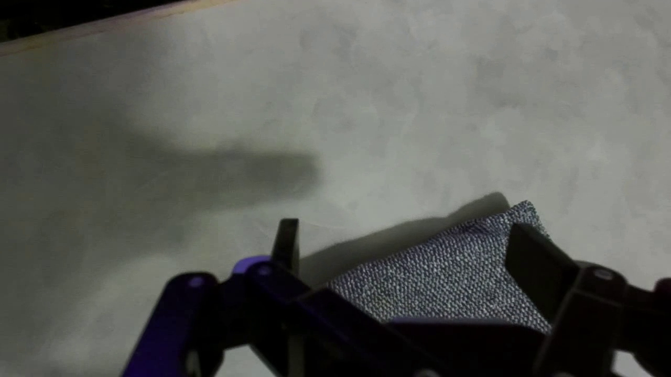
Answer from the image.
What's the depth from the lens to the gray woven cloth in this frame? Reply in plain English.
From where the picture was taken, the gray woven cloth is about 26.0 centimetres away.
